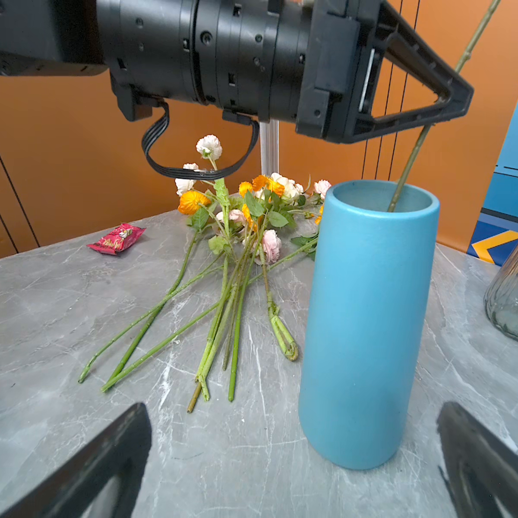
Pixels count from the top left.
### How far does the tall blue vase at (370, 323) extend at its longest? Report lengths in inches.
8.6 inches

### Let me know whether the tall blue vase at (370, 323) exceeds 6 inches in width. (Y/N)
N

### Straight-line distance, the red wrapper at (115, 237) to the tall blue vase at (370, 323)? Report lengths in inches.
21.4 inches

